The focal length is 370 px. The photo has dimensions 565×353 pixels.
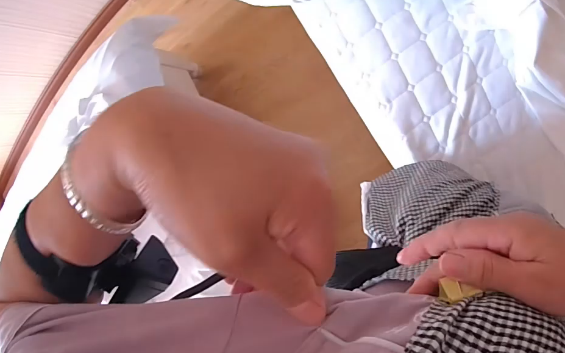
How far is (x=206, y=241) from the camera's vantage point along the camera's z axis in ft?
0.465

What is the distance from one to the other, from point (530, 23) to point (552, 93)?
0.142 meters

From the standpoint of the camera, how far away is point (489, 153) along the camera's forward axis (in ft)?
2.099

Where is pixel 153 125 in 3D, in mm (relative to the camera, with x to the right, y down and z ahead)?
(-53, -21, 144)

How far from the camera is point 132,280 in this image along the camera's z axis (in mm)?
231

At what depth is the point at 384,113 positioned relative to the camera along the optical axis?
0.679 metres

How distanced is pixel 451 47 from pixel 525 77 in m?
0.155

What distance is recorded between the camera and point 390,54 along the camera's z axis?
25.64 inches

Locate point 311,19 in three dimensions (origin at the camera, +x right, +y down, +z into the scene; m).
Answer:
(0.042, -0.301, 0.676)

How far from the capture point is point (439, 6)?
601 millimetres

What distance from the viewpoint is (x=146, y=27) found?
3.518 ft

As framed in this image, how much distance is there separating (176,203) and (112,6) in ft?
6.061

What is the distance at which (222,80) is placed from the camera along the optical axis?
150.8 cm

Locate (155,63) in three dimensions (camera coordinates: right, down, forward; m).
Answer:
(-0.395, -0.335, 1.044)

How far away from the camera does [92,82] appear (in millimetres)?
979
